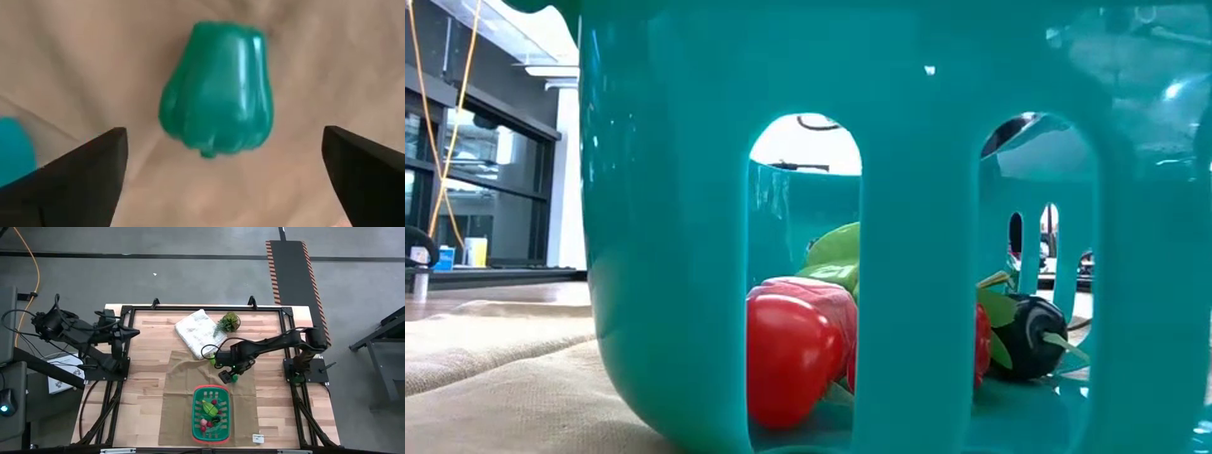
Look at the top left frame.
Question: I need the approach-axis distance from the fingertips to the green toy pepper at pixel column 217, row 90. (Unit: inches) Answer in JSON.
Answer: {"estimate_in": 0.5}

